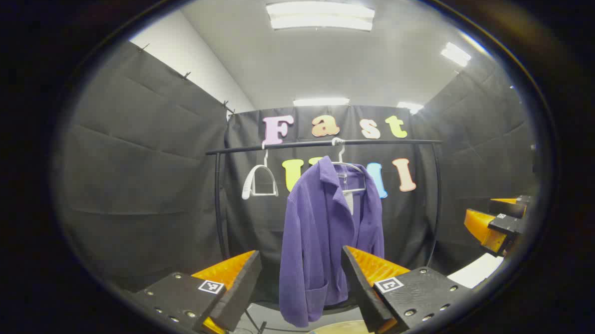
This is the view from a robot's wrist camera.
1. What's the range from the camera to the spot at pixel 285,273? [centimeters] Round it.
31 cm.
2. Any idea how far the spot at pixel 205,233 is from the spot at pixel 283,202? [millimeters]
636 mm.
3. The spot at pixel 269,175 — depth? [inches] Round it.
47 in.
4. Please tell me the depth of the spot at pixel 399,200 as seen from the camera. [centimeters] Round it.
89 cm.
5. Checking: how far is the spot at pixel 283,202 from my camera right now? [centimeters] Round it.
106 cm.
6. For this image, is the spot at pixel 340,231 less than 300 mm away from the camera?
No.
